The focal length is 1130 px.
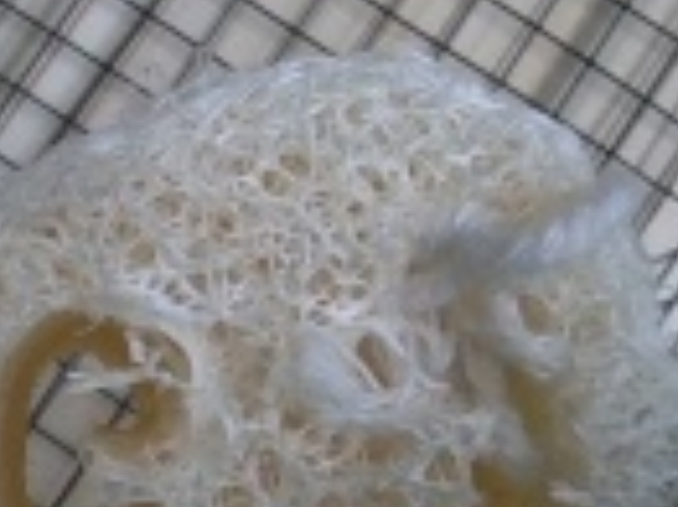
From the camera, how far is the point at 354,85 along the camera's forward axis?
0.065m

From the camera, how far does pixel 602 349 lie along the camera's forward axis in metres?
0.065

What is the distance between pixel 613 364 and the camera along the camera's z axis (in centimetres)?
6.5

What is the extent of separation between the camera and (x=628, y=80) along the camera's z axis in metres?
0.237

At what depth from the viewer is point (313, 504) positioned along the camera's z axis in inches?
2.56

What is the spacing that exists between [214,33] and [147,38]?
13mm

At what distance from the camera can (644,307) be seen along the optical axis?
2.57 inches

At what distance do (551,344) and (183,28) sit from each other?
0.559ft

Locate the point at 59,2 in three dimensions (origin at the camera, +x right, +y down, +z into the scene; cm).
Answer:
(-5.5, -4.9, 21.9)

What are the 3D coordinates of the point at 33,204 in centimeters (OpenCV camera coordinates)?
(-1.8, -0.3, 6.3)

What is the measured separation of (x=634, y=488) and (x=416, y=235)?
0.062 feet

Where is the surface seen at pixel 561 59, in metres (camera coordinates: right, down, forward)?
(0.042, -0.037, 0.235)

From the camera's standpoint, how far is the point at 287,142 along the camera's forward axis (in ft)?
0.208

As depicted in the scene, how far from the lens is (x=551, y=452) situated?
0.216 feet

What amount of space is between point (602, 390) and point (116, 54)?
0.168 meters

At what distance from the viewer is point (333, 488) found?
0.065 meters

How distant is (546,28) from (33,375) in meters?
0.187
